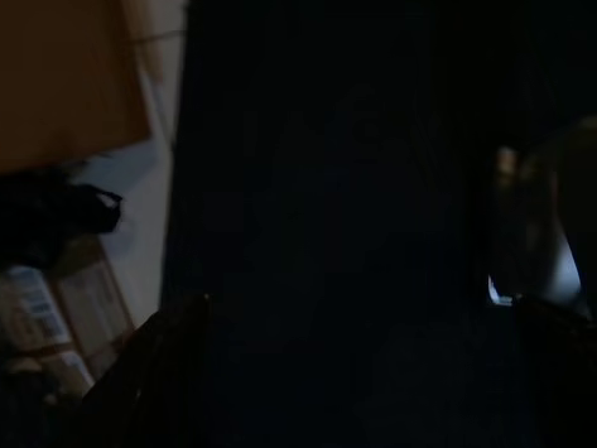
Input: which is nearer, pixel column 102, row 115 or pixel column 423, row 343
Output: pixel column 102, row 115
Input: What depth does the camera see pixel column 18, row 337 at?
Output: 23.5 in
Input: the depth at pixel column 192, row 174?
Output: 26.5 in
Input: Depth estimate for pixel column 25, row 408, please.
Output: 20.6 in
Input: Looking at this photo, what's the depth of pixel column 410, row 102?
Output: 23.4 in
Input: Please give distance of pixel column 410, row 102 from pixel column 18, row 337.
Output: 20.6 in
Input: Say the depth of pixel column 434, row 77.
Output: 23.1 in
